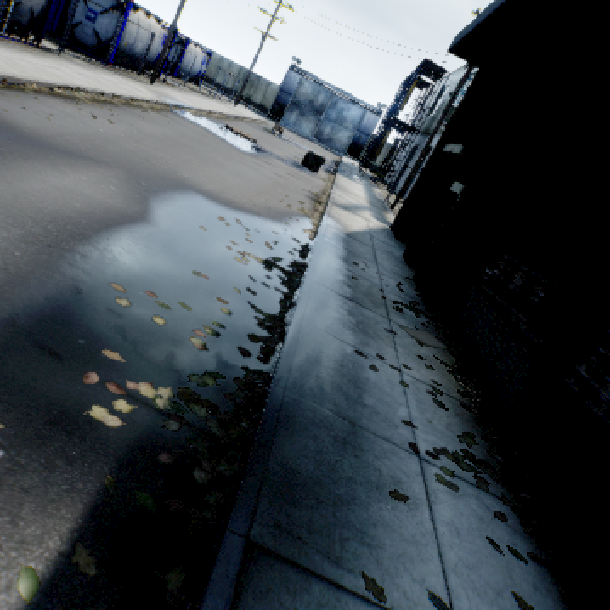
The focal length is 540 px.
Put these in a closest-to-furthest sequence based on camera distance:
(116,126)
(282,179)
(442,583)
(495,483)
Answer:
(442,583), (495,483), (116,126), (282,179)

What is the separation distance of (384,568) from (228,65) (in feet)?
210

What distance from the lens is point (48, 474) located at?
3.07m

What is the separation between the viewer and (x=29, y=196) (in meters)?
6.53

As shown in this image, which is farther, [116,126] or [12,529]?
[116,126]

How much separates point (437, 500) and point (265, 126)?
41.7 metres

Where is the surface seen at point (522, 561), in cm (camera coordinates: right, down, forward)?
(165, 194, 428)

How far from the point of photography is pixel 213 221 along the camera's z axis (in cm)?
955

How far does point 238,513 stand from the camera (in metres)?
3.24

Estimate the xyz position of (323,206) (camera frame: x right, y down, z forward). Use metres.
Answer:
(0.57, -3.23, 17.50)

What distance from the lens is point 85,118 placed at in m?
12.3

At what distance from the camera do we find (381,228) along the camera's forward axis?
1816 cm

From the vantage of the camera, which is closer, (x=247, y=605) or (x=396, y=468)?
(x=247, y=605)

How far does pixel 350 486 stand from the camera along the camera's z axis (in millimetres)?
4039

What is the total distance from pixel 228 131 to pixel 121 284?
2110 cm

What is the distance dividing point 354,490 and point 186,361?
1.87 metres

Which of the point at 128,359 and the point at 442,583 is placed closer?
the point at 442,583

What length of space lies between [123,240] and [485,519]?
5.02m

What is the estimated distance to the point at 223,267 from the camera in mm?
7624

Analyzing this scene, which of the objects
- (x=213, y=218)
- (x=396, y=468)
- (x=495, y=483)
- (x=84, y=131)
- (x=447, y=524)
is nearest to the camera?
(x=447, y=524)

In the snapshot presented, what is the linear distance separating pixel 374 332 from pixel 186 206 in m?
4.24

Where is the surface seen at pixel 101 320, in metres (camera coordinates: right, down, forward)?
(-1.82, 0.13, 4.79)

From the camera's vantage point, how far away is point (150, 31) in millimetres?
24640
